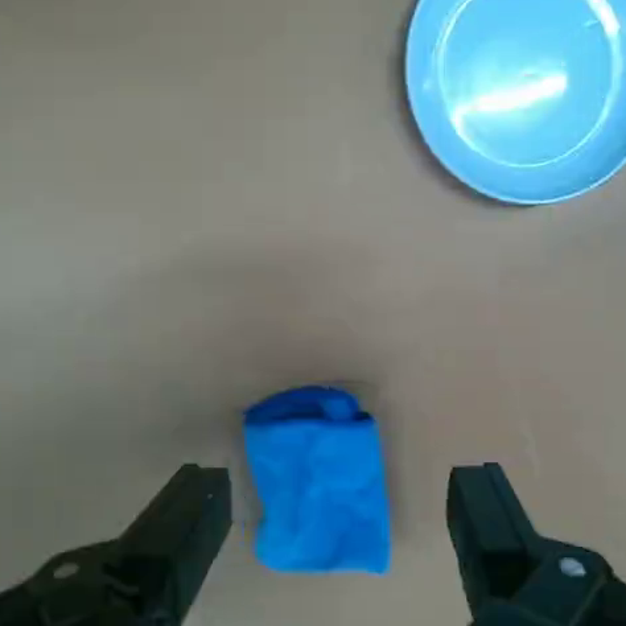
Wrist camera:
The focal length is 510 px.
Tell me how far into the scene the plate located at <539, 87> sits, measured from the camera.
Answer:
I'd say 39.2 centimetres.
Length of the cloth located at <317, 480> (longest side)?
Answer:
Around 16.2 centimetres long.
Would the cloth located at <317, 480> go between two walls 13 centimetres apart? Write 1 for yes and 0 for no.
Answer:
1
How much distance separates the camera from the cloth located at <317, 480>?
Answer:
Its depth is about 41.0 centimetres.
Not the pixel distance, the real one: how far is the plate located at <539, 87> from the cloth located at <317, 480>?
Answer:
About 35.4 centimetres apart.
